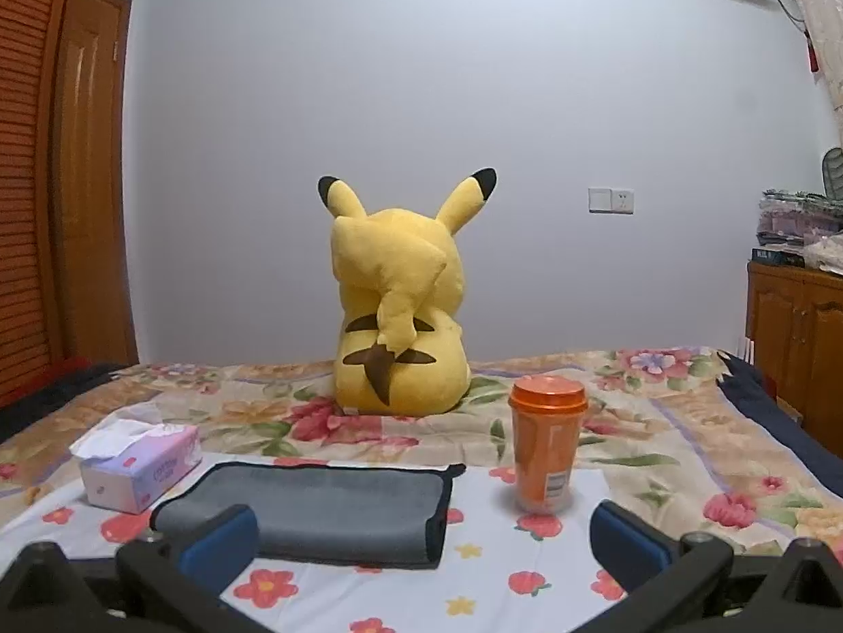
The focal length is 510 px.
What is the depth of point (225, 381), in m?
1.087
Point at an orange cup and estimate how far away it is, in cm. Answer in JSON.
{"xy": [547, 405], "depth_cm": 48.5}
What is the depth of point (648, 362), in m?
1.061
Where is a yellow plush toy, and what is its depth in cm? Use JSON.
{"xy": [395, 260], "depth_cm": 79.0}
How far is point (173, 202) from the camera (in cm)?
181.9
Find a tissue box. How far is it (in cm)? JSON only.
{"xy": [126, 482], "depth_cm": 49.7}
